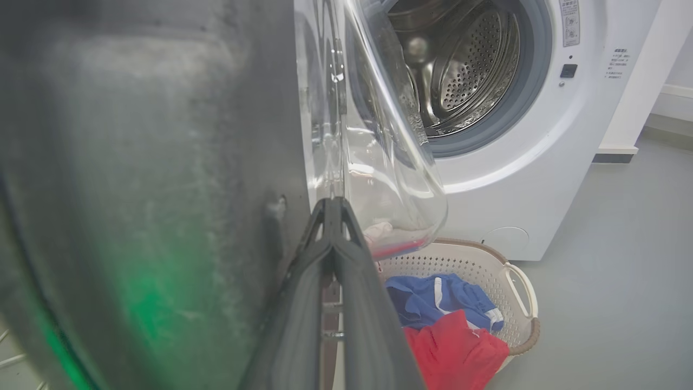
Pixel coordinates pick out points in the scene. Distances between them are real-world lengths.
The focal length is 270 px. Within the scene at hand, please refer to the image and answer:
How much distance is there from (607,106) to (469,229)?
0.345 metres

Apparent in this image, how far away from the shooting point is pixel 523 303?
17.79 inches

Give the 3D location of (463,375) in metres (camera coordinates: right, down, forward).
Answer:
(0.169, 0.265, 0.363)

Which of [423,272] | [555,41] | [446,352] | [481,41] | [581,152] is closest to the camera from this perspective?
[446,352]

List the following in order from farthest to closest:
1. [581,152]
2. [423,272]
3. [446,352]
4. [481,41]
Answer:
[481,41], [423,272], [581,152], [446,352]

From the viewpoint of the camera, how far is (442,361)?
35.0cm

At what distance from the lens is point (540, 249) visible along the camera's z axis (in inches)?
25.19

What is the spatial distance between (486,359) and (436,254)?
24.4cm

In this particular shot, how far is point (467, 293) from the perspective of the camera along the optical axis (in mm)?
542

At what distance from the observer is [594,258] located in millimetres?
687

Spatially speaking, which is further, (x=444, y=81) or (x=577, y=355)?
(x=444, y=81)

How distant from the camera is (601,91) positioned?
1.409 ft

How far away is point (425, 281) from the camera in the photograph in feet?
1.993

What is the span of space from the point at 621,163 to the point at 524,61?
3.547ft

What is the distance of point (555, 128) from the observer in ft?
1.599

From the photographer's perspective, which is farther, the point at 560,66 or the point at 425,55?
the point at 425,55

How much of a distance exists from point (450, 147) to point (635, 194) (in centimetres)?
91.2

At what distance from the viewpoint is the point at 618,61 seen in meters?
0.402

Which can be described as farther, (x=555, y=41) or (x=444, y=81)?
(x=444, y=81)

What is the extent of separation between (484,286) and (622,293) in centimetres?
37.2

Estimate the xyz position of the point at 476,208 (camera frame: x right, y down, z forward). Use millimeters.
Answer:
(298, 49, 591)

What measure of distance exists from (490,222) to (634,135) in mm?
975

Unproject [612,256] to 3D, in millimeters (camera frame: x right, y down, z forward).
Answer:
(739, 190, 689)
